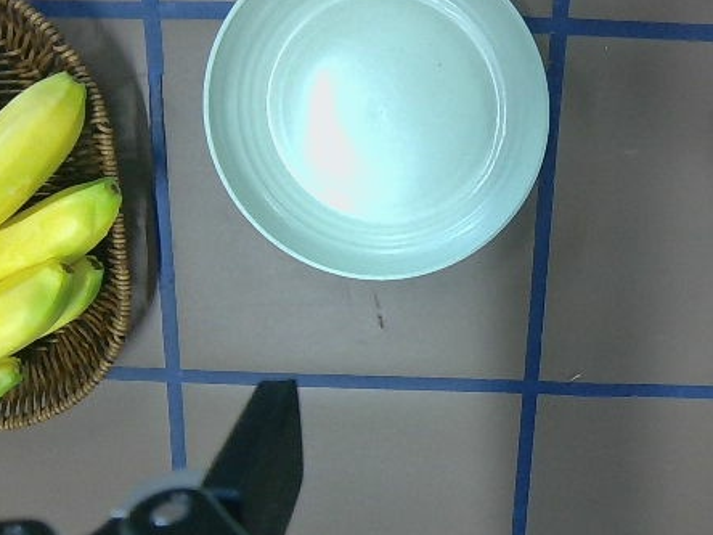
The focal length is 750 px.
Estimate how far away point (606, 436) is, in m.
0.517
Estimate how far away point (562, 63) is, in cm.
44.8
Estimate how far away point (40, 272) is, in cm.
40.1
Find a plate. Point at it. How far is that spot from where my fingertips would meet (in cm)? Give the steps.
Where the fingertips would meet: at (524, 394), depth ≈ 15.9 cm
Plate: at (378, 102), depth ≈ 44.6 cm
Ahead = object depth - fingertip depth = 44.6 - 15.9 = 28.7 cm
Right of the fingertips ≈ -6.6 cm
Down from the fingertips ≈ -10.4 cm
Straight-line distance = √(ahead² + right² + down²) = √(28.7² + (-6.6)² + (-10.4)²) = 31.2 cm
